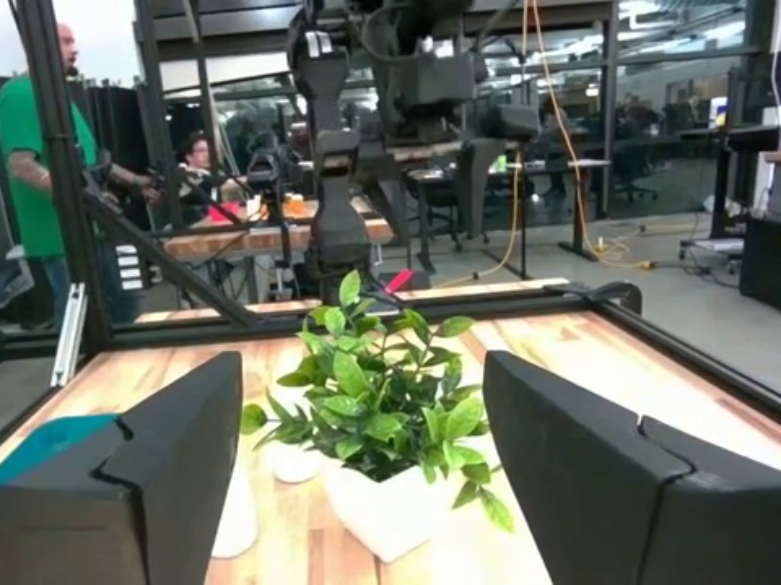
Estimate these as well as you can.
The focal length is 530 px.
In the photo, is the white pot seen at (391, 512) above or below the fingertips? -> Below.
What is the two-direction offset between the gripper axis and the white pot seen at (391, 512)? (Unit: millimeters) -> 29 mm to the right / 180 mm down.
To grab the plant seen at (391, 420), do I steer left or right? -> Right.
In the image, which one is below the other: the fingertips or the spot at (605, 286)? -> The fingertips.
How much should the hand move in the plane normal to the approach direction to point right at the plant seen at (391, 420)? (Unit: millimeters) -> 26 mm to the right / 117 mm down.
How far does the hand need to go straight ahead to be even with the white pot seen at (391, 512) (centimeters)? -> 15.6 cm.
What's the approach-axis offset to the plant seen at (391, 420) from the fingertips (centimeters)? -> 15.9 cm.
